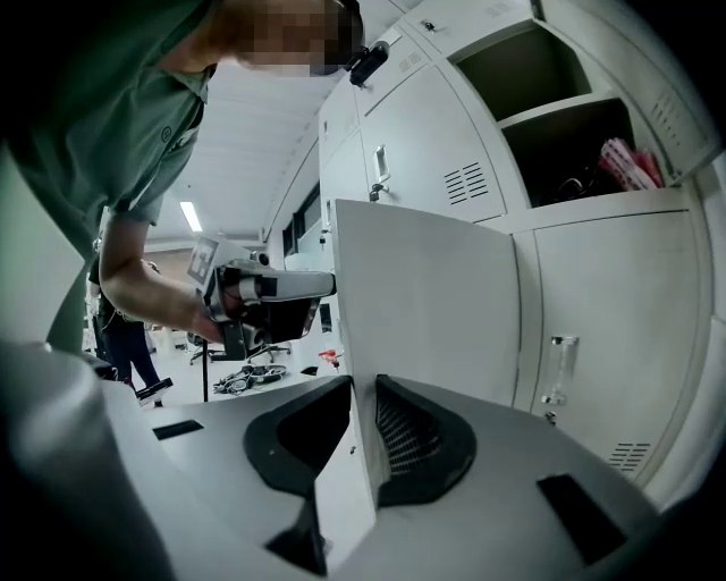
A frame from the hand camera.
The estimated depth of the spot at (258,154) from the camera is 177 centimetres.
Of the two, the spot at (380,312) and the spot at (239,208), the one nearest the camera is the spot at (380,312).
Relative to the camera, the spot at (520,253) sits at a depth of 19 centimetres.
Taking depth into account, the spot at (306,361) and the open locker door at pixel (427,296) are 181 centimetres apart.
